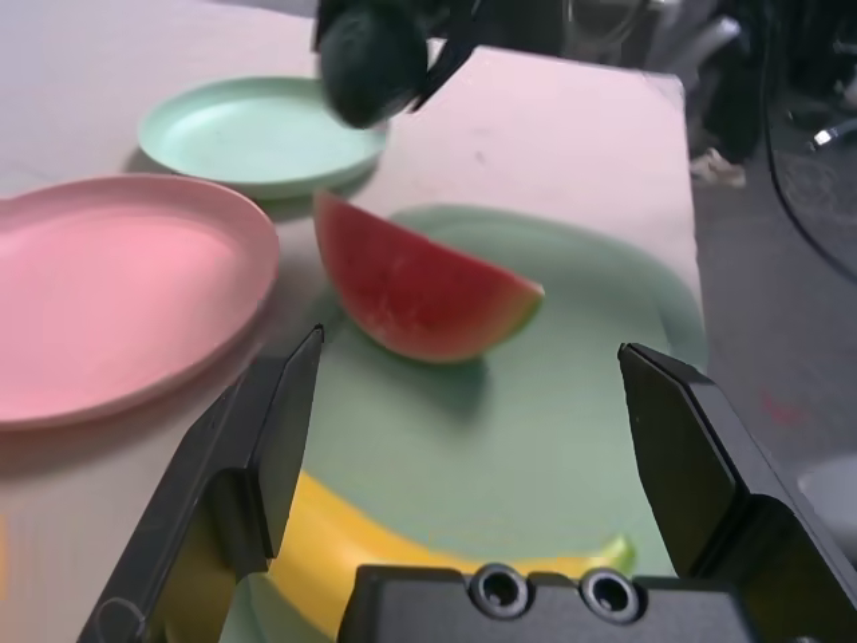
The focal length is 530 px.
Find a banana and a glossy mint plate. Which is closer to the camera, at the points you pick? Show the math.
Banana: at (331, 539), depth: about 17.3 cm
Glossy mint plate: at (263, 137), depth: about 42.2 cm
Compare the depths: 17.3 < 42.2
Closer to the camera: banana
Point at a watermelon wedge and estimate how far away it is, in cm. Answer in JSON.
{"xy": [435, 304], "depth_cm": 24.1}
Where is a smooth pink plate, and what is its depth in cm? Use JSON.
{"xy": [135, 275], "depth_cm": 30.3}
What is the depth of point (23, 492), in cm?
21.8
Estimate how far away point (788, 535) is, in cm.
7.4
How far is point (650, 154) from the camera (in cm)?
46.8
